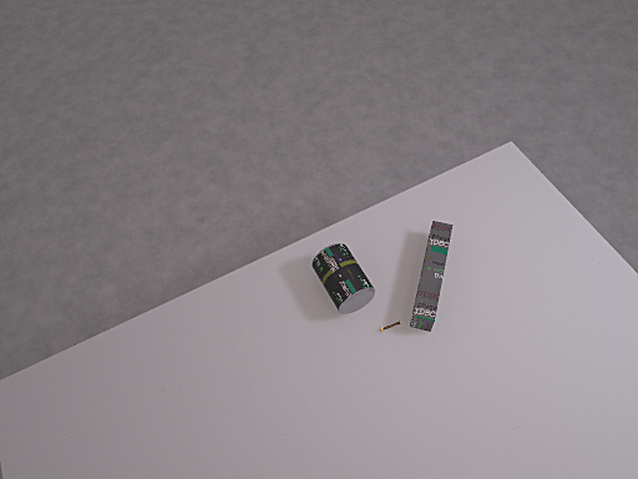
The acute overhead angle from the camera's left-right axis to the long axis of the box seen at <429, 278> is 74°.
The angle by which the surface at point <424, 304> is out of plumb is 90°.
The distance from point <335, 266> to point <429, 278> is 166 mm.
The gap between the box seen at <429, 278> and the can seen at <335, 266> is 72 mm.
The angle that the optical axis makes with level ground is 59°.
